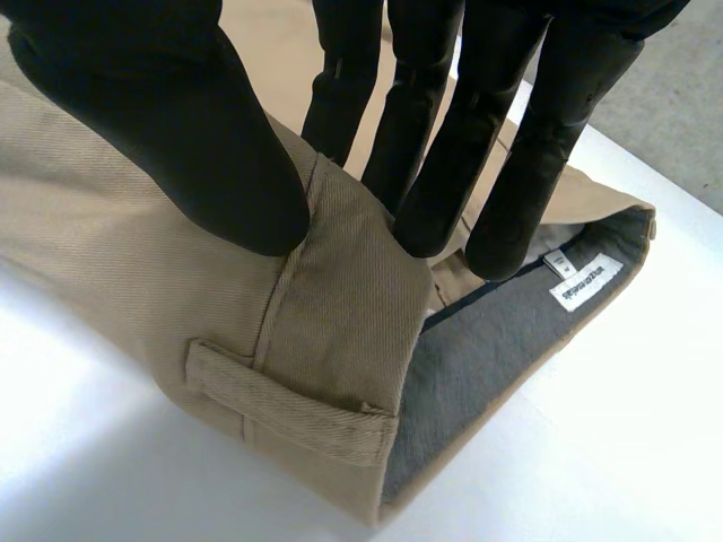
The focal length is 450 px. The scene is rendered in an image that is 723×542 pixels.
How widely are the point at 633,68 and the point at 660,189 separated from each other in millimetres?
159

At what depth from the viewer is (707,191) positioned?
567 mm

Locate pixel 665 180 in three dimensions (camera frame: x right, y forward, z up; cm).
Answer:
(40.5, 57.9, 11.5)

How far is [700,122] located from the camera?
1.791ft

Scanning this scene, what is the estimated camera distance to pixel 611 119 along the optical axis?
0.599 meters

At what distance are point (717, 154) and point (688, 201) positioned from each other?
0.065 metres

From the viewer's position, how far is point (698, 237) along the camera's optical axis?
1.651 feet

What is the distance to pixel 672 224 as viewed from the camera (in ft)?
1.658

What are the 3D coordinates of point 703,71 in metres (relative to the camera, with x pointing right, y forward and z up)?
(0.413, 0.528, 0.234)

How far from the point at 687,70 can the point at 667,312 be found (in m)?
0.341

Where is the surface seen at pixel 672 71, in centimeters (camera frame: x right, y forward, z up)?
(38.9, 54.4, 24.2)

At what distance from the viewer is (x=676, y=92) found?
1.801 feet

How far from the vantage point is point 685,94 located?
54.5 cm

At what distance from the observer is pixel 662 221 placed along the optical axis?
499 mm

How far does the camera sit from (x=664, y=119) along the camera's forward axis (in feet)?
1.856
